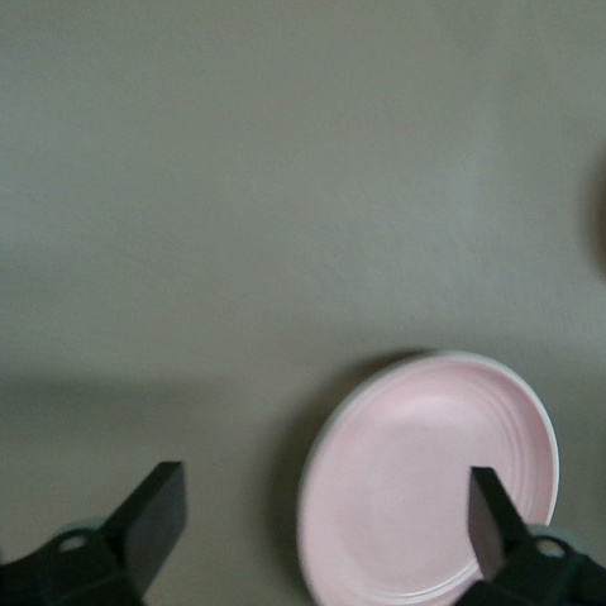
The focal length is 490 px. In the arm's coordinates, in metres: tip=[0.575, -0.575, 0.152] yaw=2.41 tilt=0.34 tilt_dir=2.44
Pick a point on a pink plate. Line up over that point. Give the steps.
Pink plate: at (383, 539)
Going straight down, the gripper lands at: (261, 389)
Offset right in the image ≈ 0.074 m
Offset up in the image ≈ -0.107 m
Image right, in the arm's axes = (cos(yaw), sin(yaw)) = (cos(2.41), sin(2.41)) = (-0.744, 0.668)
Image up, in the arm's axes = (-sin(yaw), cos(yaw)) = (-0.668, -0.744)
Move = offset right × image right + offset up × image up = 0.074 × (-0.744, 0.668) + (-0.107) × (-0.668, -0.744) = (0.016, 0.129) m
Target = tip + move = (0.575, -0.575) + (0.016, 0.129) = (0.591, -0.446) m
Distance to move = √(0.016² + 0.129²) = 0.130 m
Lined up already (within 0.02 m)? 0.130 ≥ 0.02, so no
